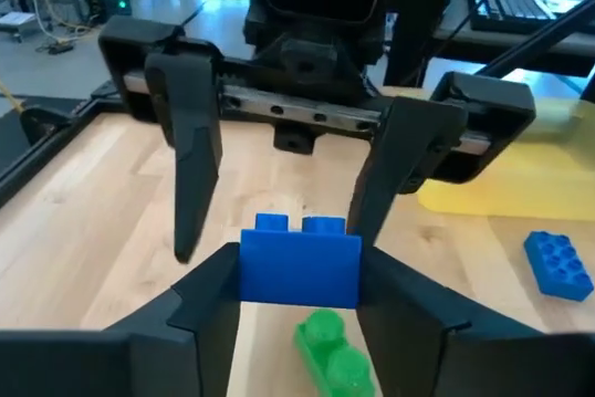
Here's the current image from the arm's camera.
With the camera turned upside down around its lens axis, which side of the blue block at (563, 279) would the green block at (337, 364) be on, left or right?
right
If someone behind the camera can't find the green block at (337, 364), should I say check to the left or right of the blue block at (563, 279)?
left
